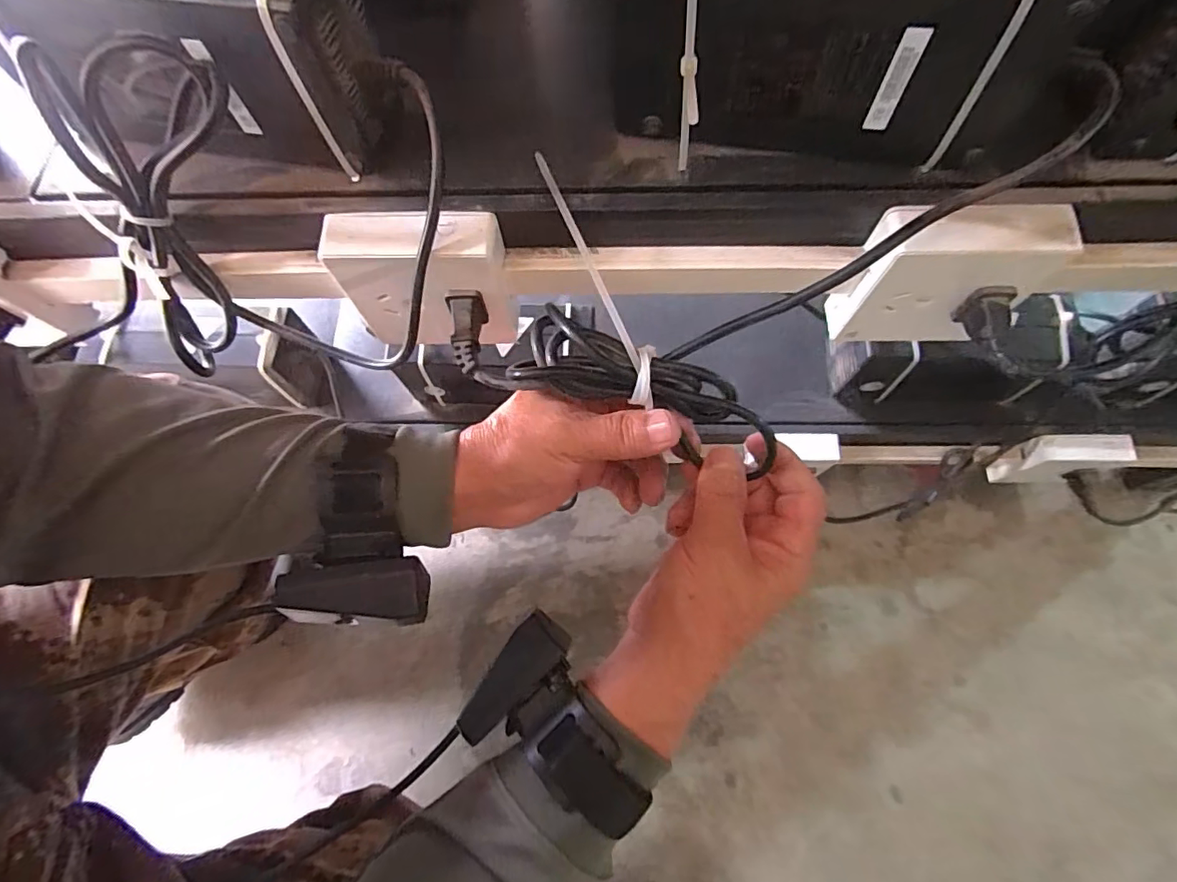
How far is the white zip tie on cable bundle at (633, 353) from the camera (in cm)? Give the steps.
Edge pixels: (540, 153), (638, 405)
Actual size ≈ 13.7 cm
Apparent size = sqrt((638 - 540)^2 + (405 - 153)^2) = 270 px
Focal length ≈ 550 px
Depth = focal length * actual size / apparent size = 550 * 13.7 / 270 = 27.9 cm
